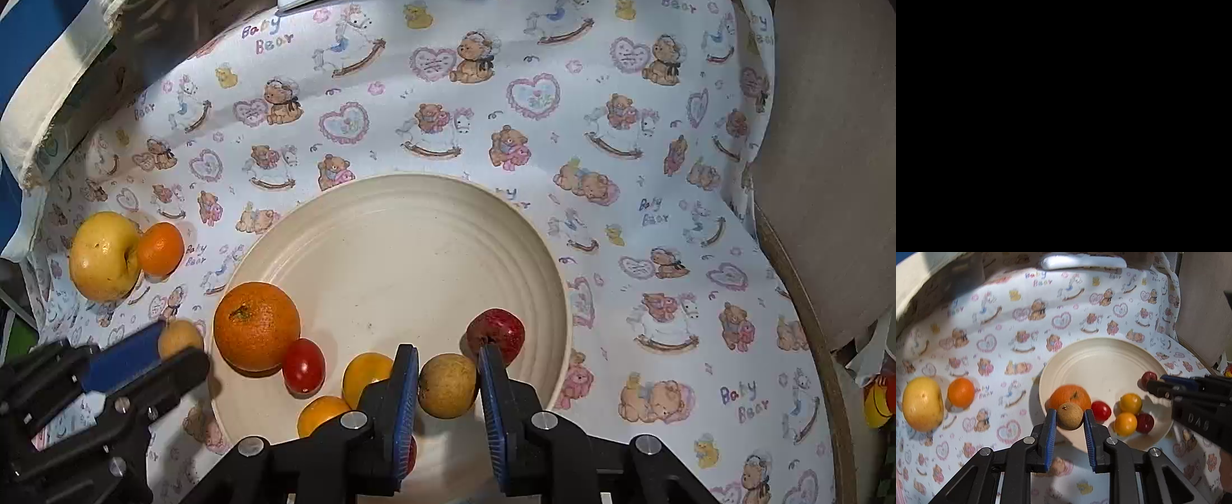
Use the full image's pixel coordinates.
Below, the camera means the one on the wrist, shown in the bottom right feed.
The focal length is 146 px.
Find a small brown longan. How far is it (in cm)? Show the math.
Position in the image: (1070, 416)
Endpoints: (1069, 402), (1069, 430)
Span in the image = 430 - 402 = 28 px
Actual span ≈ 2.3 cm
Depth = focal length * actual span / span in the image = 146 * 2.3 / 28 = 12.0 cm
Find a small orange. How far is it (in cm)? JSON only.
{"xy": [961, 392], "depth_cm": 17.3}
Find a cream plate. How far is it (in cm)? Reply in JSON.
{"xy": [1102, 358], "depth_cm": 24.0}
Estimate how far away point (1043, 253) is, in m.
0.22
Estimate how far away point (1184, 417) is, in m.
0.08
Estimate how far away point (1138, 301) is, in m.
0.26
